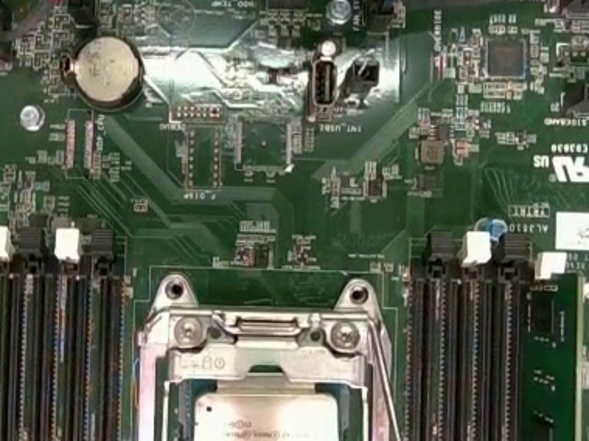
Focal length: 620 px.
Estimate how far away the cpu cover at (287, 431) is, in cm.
18.7
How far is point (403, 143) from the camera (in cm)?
18.8
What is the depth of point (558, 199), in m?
0.19
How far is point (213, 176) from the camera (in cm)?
19.0
